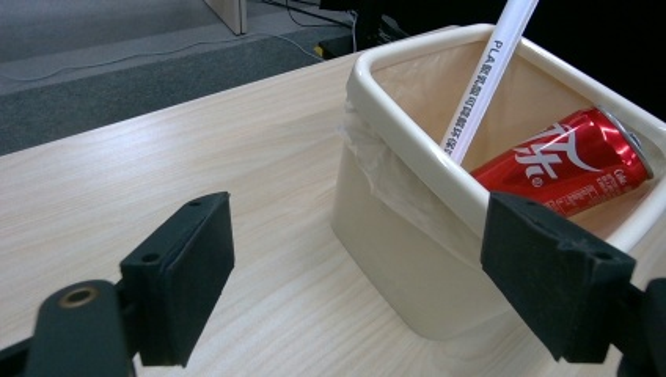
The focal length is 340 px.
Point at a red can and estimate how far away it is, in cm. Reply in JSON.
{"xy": [577, 165], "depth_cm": 19.5}
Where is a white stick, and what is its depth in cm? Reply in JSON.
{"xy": [464, 123], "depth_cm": 23.9}
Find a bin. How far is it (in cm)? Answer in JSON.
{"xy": [407, 222], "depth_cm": 19.6}
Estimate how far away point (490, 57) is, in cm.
23.8
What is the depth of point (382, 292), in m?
0.266
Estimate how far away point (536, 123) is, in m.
0.263
